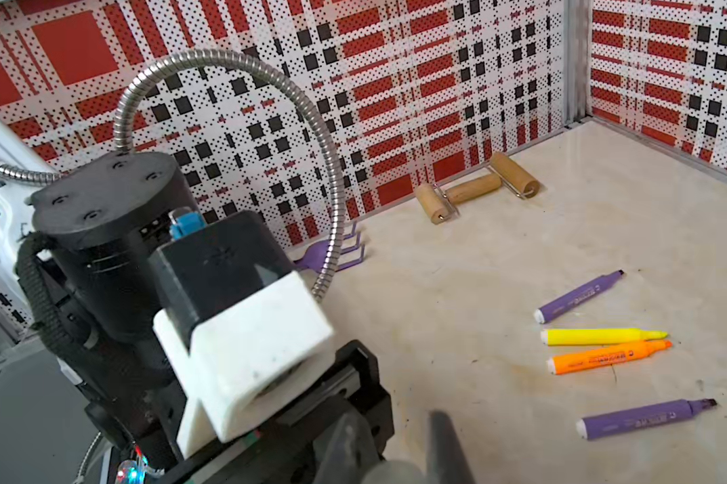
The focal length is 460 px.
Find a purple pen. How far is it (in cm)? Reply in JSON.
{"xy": [673, 411], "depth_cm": 39.9}
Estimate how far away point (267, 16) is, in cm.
62.8
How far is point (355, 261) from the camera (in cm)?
65.7
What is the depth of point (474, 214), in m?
0.69
